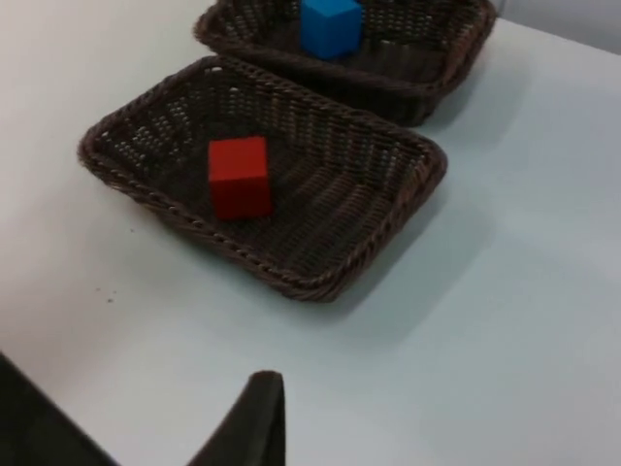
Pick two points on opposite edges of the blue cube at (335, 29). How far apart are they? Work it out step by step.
Actual size ≈ 6.8 cm
Edge pixels: (301, 29), (361, 29)
Size in the image = 361 - 301 = 60 px
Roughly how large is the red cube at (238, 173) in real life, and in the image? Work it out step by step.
Actual size ≈ 6.8 cm
Edge pixels: (235, 139), (242, 217)
Size in the image = sqrt((242 - 235)^2 + (217 - 139)^2) = 78 px
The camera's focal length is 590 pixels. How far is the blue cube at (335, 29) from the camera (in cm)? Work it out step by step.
Depth = focal length * actual size / size in the image = 590 * 6.8 / 60 = 66.9 cm
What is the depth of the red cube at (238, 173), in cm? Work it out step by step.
Depth = focal length * actual size / size in the image = 590 * 6.8 / 78 = 51.4 cm
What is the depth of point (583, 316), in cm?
45.6
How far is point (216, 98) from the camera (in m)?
0.607
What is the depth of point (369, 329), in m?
0.457
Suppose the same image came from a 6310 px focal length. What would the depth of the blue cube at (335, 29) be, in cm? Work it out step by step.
Depth = focal length * actual size / size in the image = 6310 * 6.8 / 60 = 715.1 cm
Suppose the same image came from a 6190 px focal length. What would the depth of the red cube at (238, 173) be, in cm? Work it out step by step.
Depth = focal length * actual size / size in the image = 6190 * 6.8 / 78 = 539.6 cm
